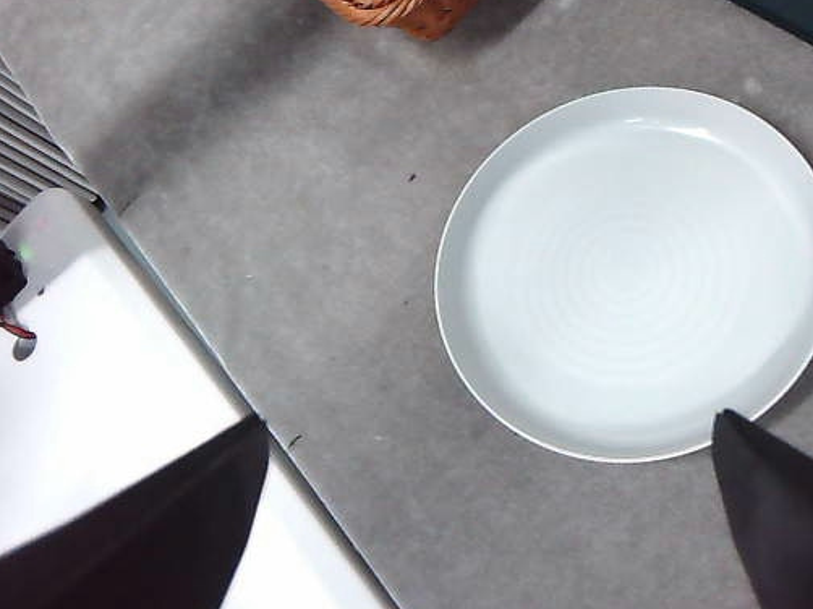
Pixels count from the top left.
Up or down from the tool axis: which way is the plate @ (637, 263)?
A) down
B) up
A

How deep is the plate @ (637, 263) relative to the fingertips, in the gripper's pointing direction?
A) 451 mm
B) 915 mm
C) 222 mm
C

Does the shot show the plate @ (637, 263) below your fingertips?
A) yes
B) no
B

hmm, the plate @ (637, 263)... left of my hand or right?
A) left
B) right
B

